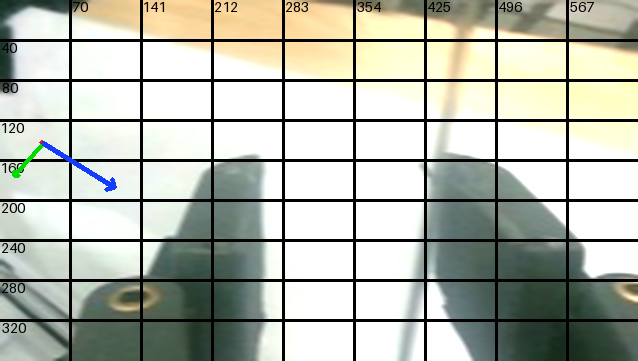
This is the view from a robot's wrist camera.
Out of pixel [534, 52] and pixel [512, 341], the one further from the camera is pixel [534, 52].
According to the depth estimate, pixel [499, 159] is 0.254 metres from the camera.
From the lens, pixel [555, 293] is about 0.074 metres away.
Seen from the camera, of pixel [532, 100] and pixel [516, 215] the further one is pixel [532, 100].
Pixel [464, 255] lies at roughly 0.088 metres from the camera.
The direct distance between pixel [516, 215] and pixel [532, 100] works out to 0.249 metres.
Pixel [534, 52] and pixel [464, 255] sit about 0.281 metres from each other.
